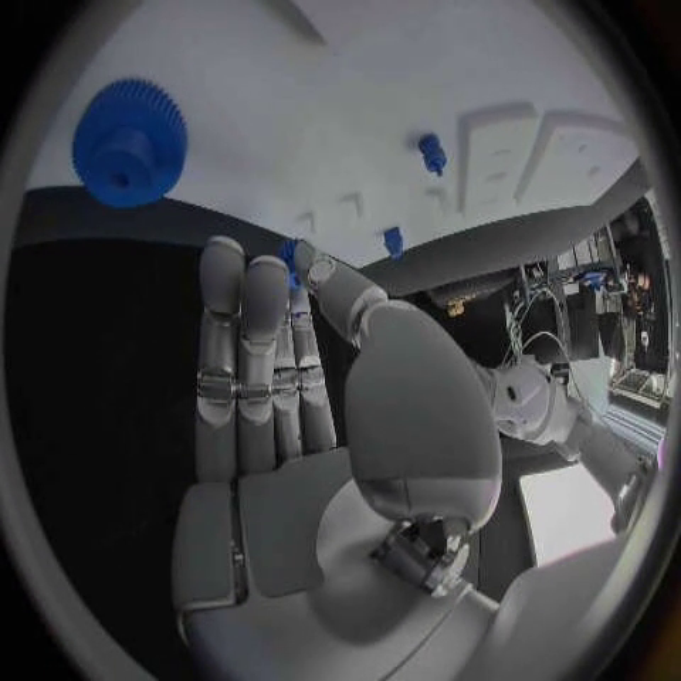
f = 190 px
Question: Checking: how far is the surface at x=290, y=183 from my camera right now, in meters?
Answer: about 0.112 m

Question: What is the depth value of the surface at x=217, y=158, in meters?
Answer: about 0.075 m

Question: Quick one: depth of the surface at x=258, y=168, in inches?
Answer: about 3.6 in

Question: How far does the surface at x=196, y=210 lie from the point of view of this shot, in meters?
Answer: about 0.114 m

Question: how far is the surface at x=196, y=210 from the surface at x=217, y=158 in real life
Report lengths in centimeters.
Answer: about 5.8 cm

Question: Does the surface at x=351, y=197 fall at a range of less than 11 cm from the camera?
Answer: no

